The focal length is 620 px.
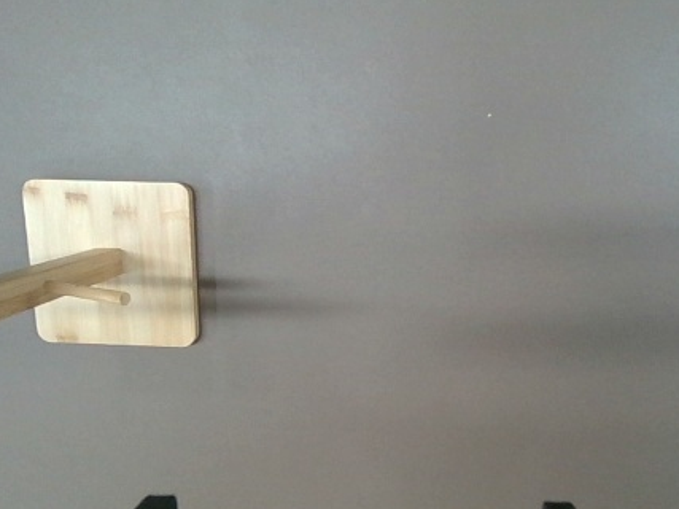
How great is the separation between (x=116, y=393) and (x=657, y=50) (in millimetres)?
617

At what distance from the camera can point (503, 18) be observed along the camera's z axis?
55.0 centimetres

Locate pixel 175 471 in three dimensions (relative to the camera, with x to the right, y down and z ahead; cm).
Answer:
(-17.2, 23.0, 65.4)

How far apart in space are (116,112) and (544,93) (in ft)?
1.296

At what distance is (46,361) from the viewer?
25.69 inches

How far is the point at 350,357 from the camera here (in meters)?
0.612

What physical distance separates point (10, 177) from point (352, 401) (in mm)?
395

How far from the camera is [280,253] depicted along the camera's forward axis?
23.85 inches

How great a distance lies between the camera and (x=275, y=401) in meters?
0.629

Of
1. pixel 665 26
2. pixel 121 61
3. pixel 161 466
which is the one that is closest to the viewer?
pixel 665 26

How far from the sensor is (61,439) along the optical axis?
2.178 ft

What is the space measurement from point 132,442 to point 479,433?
36.2cm

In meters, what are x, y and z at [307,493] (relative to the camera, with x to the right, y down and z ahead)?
(-0.033, 0.253, 0.640)

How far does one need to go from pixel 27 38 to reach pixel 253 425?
0.421m

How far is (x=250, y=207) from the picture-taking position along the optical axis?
60.3cm

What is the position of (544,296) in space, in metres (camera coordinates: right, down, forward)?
(0.199, 0.040, 0.580)

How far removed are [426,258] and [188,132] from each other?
0.252 m

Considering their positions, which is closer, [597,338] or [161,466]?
[597,338]

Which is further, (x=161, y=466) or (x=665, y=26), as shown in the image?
(x=161, y=466)

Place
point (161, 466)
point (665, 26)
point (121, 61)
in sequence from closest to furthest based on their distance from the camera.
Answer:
1. point (665, 26)
2. point (121, 61)
3. point (161, 466)

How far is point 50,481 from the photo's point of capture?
0.673 meters

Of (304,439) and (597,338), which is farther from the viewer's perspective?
(304,439)

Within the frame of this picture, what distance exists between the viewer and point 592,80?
54.8 centimetres
